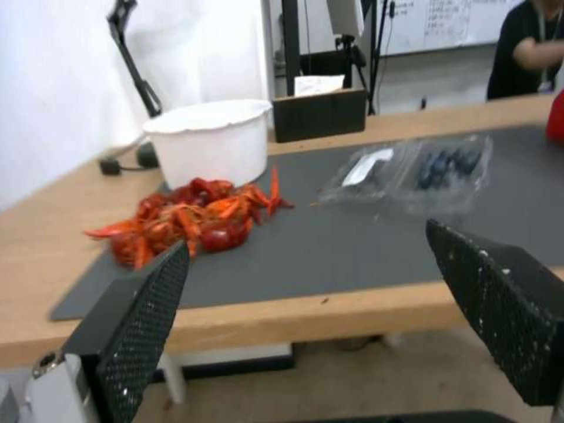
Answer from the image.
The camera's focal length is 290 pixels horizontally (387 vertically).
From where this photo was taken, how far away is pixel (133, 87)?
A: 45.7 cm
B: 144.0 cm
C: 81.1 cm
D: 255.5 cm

C

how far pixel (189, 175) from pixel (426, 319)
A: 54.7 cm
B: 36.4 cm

B

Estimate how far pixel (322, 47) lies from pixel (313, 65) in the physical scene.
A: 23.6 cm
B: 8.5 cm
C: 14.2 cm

C

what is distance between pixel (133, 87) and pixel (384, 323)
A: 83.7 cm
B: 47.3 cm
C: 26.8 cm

A

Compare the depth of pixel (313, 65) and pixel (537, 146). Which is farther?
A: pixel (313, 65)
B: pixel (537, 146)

A

